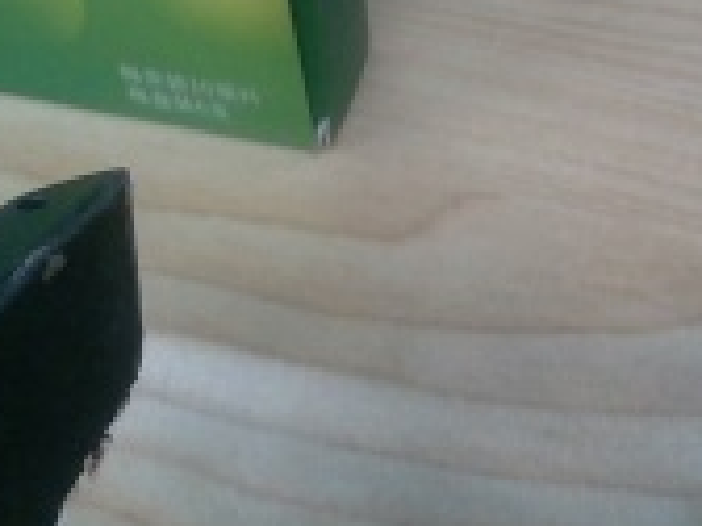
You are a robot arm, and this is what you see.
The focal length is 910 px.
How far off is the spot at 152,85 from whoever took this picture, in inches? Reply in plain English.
The depth of the spot at 152,85 is 6.1 inches.

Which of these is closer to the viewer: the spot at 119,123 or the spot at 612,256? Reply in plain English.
Of the two, the spot at 119,123 and the spot at 612,256, the one nearest the camera is the spot at 612,256.

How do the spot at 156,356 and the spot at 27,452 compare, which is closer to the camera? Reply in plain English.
Depth-wise, of the spot at 156,356 and the spot at 27,452, the nearer is the spot at 27,452.

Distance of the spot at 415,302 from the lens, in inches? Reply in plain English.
The spot at 415,302 appears at a camera distance of 5.5 inches.

